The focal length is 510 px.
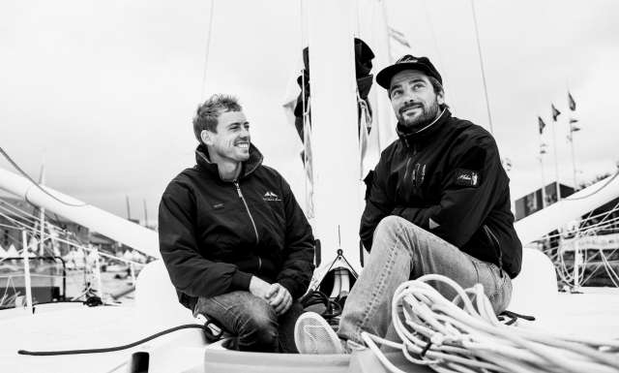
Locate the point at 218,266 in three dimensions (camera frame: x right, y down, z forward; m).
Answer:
(-0.38, 0.33, 2.09)

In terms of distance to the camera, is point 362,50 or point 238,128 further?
point 362,50

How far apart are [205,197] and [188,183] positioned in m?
0.10

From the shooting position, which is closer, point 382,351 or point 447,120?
point 382,351

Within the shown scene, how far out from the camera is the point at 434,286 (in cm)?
191

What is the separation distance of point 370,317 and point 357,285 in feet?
0.39

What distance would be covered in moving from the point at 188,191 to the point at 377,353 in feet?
4.34

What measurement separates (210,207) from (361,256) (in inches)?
45.1

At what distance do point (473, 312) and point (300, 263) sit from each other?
1.28 m

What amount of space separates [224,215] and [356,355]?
113 centimetres

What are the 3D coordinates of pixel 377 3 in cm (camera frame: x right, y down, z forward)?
(80, -215, 595)

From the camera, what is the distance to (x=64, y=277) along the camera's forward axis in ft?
17.9

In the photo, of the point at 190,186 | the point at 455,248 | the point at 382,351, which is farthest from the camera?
the point at 190,186

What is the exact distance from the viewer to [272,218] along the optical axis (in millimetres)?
2436

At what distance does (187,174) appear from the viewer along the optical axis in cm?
239

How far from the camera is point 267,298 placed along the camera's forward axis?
214 cm

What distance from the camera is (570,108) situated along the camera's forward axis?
17.8 m

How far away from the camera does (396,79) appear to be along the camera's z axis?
90.9 inches

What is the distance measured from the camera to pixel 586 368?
0.89 metres

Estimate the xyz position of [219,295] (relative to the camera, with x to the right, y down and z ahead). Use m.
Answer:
(-0.38, 0.46, 2.12)

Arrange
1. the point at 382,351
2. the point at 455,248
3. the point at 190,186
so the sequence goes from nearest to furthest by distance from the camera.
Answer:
the point at 382,351, the point at 455,248, the point at 190,186

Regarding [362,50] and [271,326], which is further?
[362,50]

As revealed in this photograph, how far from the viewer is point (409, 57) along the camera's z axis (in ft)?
7.55
